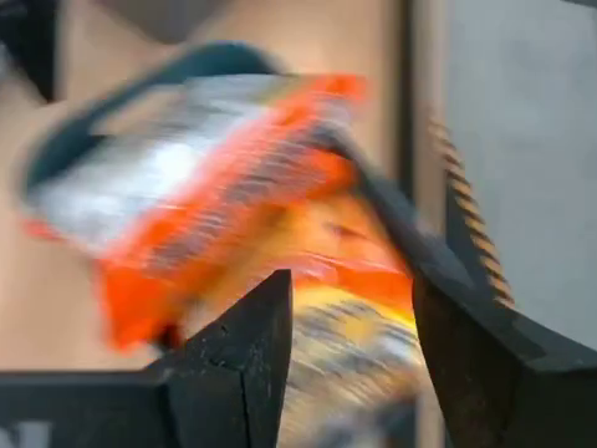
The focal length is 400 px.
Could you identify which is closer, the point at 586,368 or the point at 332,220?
the point at 586,368

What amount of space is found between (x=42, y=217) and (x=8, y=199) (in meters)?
0.102

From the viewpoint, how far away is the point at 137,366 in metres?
0.247

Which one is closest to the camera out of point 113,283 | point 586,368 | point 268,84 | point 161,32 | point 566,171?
point 586,368

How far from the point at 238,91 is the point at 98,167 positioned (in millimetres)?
78

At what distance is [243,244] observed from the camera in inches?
6.60

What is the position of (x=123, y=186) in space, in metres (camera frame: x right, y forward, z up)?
(-0.076, 0.176, 0.016)

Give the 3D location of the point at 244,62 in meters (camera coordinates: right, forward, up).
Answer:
(-0.031, 0.232, 0.092)

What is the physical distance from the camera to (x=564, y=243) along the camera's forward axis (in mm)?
1317

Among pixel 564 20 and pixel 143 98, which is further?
pixel 564 20

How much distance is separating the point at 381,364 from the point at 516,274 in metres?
1.278

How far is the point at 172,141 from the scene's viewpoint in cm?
19.0

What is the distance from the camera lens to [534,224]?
131.4 centimetres

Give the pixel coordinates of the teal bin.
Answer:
(177, 69)

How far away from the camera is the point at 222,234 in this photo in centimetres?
16.5

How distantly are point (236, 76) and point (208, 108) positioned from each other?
0.100 ft

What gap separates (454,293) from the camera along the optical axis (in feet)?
0.279

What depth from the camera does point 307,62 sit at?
323 millimetres
